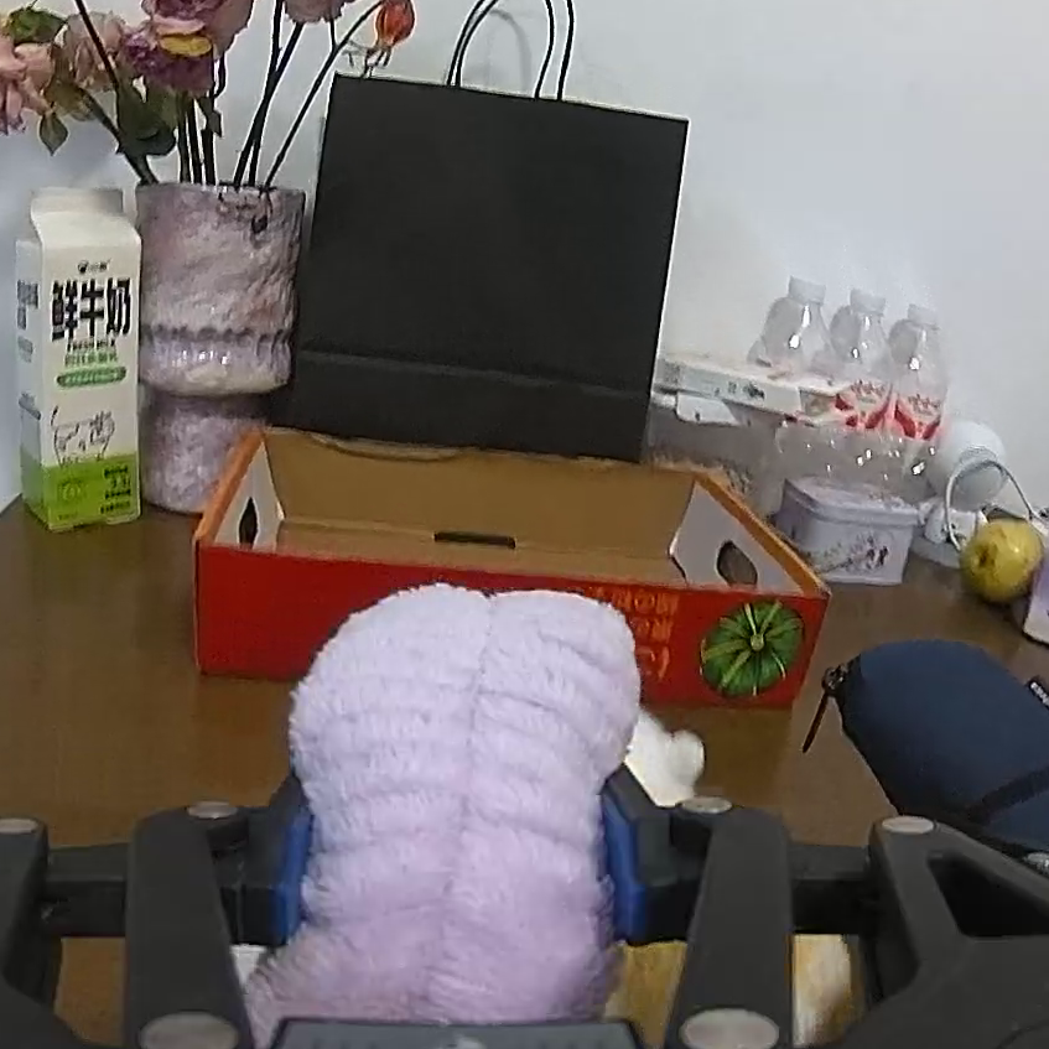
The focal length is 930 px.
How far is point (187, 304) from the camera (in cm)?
59.8
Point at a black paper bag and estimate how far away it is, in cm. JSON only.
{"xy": [487, 273], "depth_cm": 62.3}
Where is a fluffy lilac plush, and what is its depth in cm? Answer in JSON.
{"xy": [467, 779], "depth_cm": 11.8}
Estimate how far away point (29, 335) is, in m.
0.57
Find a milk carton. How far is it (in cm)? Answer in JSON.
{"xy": [77, 361], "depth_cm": 57.2}
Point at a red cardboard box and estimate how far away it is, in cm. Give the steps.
Position in the image: (306, 607)
Edges: (195, 547), (828, 597)
Apparent size = sqrt((828 - 195)^2 + (597 - 547)^2) = 635 px
True size: about 32.2 cm
Distance = focal length * true size / apparent size = 930 * 32.2 / 635 = 47.2 cm
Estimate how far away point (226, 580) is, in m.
0.43
